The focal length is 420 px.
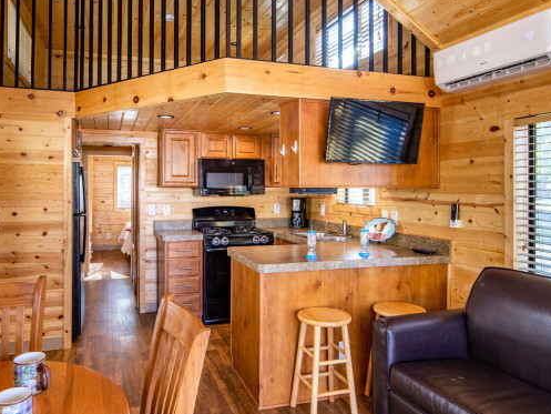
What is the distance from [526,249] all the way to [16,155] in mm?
3951

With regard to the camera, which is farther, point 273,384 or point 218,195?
point 218,195

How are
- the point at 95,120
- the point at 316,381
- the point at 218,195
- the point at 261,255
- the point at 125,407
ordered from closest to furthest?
1. the point at 125,407
2. the point at 316,381
3. the point at 261,255
4. the point at 95,120
5. the point at 218,195

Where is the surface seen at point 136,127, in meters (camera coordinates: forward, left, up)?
(4.50, 1.53, 0.88)

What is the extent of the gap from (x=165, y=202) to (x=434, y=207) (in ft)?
10.1

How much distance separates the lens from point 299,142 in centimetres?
315

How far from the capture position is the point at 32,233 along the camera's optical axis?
11.7ft

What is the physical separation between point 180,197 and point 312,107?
2.59 metres

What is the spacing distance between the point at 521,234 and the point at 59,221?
3587 mm

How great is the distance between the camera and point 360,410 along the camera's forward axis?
2.93m

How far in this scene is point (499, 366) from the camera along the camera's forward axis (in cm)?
248

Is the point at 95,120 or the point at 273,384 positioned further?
the point at 95,120

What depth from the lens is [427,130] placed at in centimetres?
349

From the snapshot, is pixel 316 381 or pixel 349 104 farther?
pixel 349 104

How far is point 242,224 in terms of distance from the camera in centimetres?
537

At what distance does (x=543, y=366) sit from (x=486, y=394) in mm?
375

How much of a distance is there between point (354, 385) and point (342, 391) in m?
0.17

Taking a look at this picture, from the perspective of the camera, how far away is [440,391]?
218 centimetres

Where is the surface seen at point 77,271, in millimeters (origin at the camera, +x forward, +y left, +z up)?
(3951, 1908, -613)

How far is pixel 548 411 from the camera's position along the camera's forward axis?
1997 millimetres

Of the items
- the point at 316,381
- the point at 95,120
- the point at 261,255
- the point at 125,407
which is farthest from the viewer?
the point at 95,120

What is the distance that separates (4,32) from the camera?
11.5 feet

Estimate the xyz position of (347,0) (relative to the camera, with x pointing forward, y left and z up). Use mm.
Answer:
(4136, -700, 2038)
